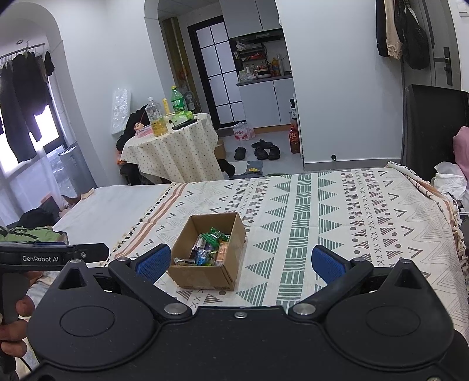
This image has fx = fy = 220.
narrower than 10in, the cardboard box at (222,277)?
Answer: yes
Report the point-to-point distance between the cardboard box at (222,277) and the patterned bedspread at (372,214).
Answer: 18.8in
